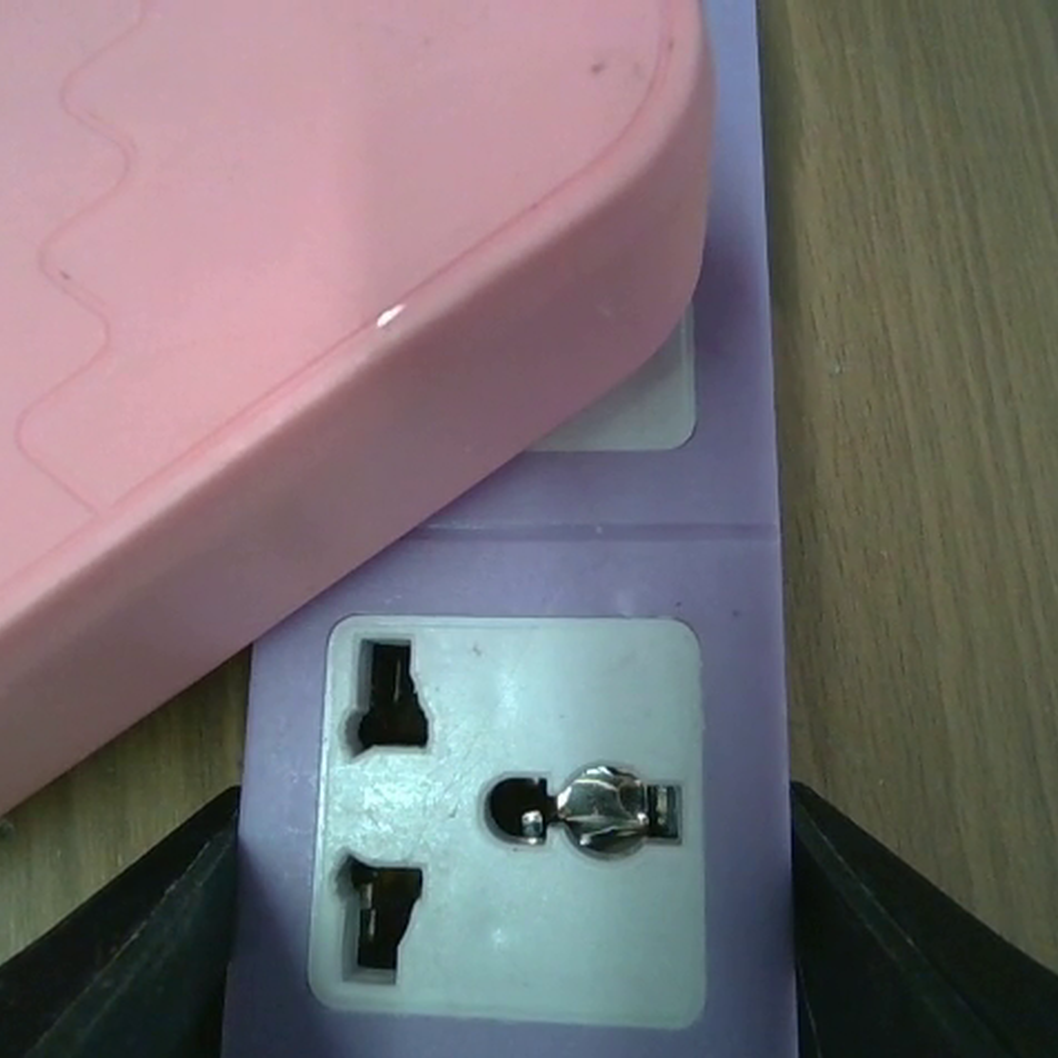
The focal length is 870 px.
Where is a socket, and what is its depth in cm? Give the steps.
Pixel: (530, 932)
Edge pixels: (507, 1019), (510, 619)
Size in the image = sqrt((510 - 507)**2 + (1019 - 619)**2) = 400 px
Physical size ~ 3.5 cm
Distance from the camera = focal length * physical size / size in the image = 870 * 3.5 / 400 = 7.6 cm
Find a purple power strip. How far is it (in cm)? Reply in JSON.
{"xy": [579, 534], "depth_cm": 8.6}
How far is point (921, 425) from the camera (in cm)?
13.6
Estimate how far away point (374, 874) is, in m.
0.079
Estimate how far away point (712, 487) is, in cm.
8.6
